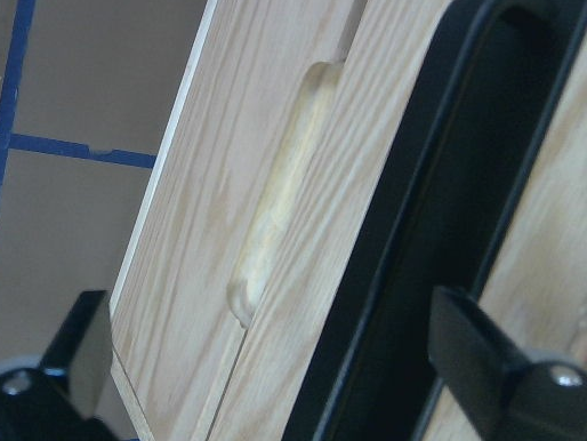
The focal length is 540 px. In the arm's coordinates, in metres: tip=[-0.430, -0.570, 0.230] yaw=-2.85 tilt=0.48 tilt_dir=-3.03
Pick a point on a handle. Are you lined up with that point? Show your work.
Handle: pixel (427, 222)
Where the gripper would land: (98, 146)
Offset right in the image ≈ 0.036 m
Offset up in the image ≈ 0.027 m (measured parallel to the ground, though from here the point appears below the landing spot)
Image right, in the arm's axes = (cos(yaw), sin(yaw)) = (cos(-2.85), sin(-2.85)) = (-0.958, -0.287)
Image up, in the arm's axes = (-sin(yaw), cos(yaw)) = (0.287, -0.958)
Move = offset right × image right + offset up × image up = 0.036 × (-0.958, -0.287) + 0.027 × (0.287, -0.958) = (-0.027, -0.036) m
Goal = tip + move = (-0.430, -0.570) + (-0.027, -0.036) = (-0.457, -0.606) m
Length of the move = √((-0.027)² + (-0.036)²) = 0.045 m
Lined up (within 0.02 m)? 0.045 ≥ 0.02, so no
